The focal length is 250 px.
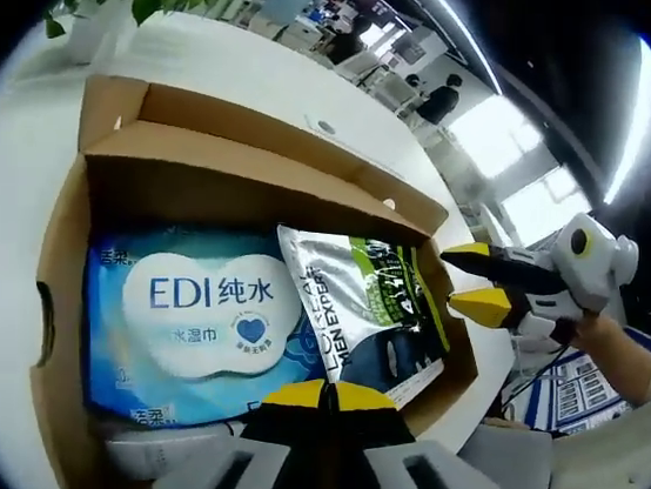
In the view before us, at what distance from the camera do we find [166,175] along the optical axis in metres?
0.101

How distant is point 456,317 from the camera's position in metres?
0.207

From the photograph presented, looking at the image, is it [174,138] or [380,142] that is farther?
[380,142]

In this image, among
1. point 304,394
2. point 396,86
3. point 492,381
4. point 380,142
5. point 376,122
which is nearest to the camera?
point 304,394

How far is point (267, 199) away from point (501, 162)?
5.058 metres

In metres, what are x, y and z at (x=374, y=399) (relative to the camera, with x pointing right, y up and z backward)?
(0.019, -0.061, -0.083)

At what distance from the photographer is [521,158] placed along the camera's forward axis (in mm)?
3329

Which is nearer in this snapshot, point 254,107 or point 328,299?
point 328,299

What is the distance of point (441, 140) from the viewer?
13.145 ft

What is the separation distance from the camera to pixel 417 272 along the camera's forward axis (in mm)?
225

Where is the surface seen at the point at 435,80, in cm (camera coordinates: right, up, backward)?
(240.1, 375.2, -426.8)

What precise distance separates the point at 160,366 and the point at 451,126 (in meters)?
5.625

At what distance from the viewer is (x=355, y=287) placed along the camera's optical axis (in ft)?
0.544

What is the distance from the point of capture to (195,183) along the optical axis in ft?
0.369

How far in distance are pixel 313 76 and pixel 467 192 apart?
4403 mm

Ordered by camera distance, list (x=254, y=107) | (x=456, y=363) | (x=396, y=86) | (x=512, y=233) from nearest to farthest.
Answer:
(x=456, y=363), (x=254, y=107), (x=396, y=86), (x=512, y=233)

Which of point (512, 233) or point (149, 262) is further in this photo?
point (512, 233)

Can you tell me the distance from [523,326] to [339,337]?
0.146m

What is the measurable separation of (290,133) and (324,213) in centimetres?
15.3

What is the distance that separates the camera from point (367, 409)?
7.4 cm

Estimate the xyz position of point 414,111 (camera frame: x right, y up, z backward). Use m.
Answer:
(1.232, 1.922, -2.994)

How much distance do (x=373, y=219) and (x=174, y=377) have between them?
0.171 m

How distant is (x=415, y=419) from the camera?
0.129 metres
